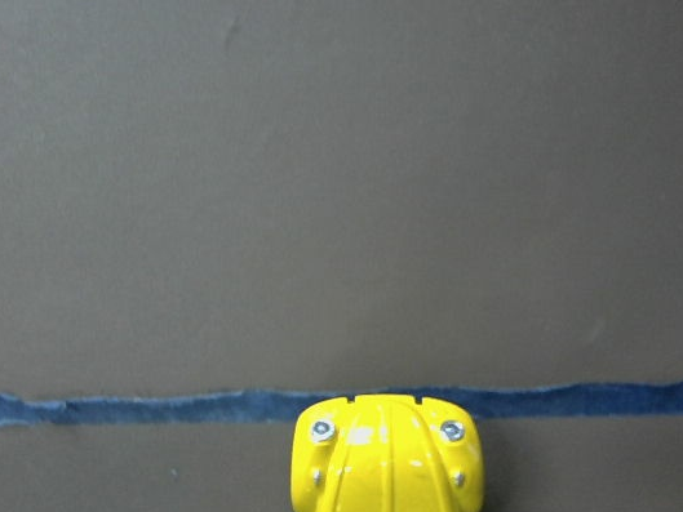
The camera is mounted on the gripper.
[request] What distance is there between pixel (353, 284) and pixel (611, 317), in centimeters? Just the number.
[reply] 7.4
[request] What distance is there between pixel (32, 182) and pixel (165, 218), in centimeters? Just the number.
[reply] 3.9
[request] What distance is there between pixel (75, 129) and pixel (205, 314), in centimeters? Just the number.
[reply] 6.3
